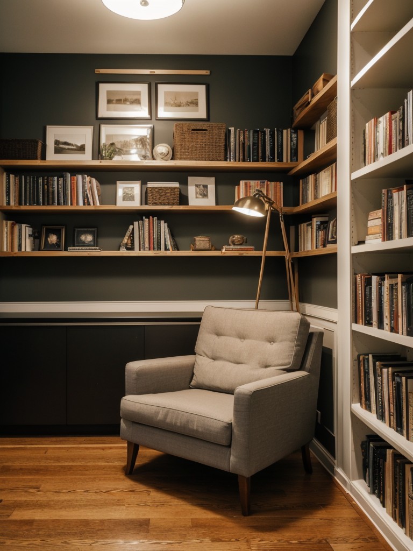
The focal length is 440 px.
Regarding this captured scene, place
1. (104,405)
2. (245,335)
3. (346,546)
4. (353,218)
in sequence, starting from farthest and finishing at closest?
(104,405)
(245,335)
(353,218)
(346,546)

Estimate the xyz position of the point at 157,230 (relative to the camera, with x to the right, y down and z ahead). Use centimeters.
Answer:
(-37, -34, 336)

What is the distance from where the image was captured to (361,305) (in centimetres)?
209

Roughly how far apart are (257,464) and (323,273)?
1315mm

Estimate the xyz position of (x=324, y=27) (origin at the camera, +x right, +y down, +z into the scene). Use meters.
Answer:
(0.75, -1.59, 2.85)

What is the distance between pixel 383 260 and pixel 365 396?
2.14ft

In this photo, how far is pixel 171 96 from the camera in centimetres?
358

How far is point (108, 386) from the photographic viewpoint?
309 cm

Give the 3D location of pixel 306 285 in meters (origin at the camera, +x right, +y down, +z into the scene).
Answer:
(0.74, 0.07, 3.27)

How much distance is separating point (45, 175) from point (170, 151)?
3.36 ft

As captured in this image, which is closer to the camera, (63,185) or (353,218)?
(353,218)

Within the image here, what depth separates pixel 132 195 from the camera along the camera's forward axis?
349cm

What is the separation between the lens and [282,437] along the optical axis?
2.21 meters

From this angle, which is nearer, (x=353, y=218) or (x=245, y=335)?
(x=353, y=218)

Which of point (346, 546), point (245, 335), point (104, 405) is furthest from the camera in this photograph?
point (104, 405)

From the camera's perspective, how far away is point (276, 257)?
3615 millimetres

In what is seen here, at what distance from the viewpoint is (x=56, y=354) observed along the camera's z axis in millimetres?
3096

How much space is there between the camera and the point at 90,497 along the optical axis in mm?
2225

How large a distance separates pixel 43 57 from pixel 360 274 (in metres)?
3.03

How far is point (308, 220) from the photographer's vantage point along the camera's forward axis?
10.7 ft

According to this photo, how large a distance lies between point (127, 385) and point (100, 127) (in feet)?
6.88

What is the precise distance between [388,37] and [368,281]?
1.19 m
